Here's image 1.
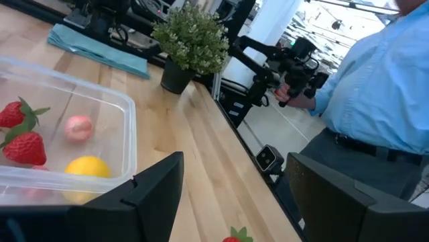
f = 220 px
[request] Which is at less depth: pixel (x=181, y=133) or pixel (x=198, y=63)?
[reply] pixel (x=181, y=133)
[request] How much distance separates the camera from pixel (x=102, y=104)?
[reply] approx. 302mm
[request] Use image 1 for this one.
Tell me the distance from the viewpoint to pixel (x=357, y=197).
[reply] approx. 62mm
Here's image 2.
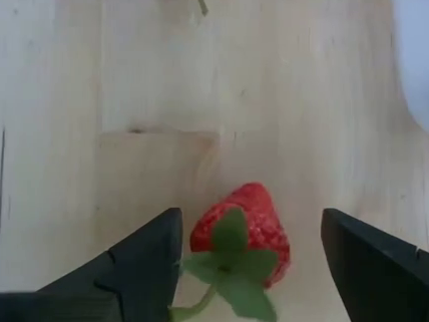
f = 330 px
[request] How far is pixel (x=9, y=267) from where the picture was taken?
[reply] approx. 116mm
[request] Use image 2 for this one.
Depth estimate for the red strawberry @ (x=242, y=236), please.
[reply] approx. 98mm
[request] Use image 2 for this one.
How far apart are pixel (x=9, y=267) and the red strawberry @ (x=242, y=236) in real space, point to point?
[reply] approx. 83mm
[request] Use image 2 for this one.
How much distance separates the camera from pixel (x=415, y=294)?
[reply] approx. 62mm
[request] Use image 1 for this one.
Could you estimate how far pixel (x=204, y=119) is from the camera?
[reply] approx. 555mm
